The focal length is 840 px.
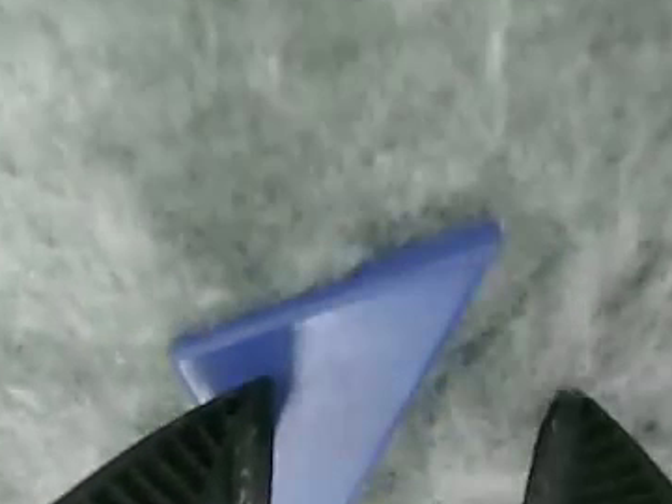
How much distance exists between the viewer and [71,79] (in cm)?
10.3

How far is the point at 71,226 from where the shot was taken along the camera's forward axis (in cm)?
11.2

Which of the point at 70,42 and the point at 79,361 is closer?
the point at 70,42

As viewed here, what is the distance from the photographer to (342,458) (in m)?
0.12

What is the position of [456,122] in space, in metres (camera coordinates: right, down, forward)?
(0.015, -0.016, 0.105)

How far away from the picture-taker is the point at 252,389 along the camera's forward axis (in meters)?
0.12

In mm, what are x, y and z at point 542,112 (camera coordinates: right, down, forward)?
(25, -17, 105)

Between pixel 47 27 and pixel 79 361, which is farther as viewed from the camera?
pixel 79 361

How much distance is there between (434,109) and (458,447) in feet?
0.18

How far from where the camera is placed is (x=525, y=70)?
0.335 ft

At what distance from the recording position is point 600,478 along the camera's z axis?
105mm

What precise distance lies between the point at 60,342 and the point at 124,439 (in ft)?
0.06

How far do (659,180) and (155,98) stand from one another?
6.5cm

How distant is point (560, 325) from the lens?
0.12 meters

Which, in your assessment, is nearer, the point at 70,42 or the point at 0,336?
the point at 70,42

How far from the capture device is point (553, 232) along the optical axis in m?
0.11

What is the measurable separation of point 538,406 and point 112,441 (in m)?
0.07
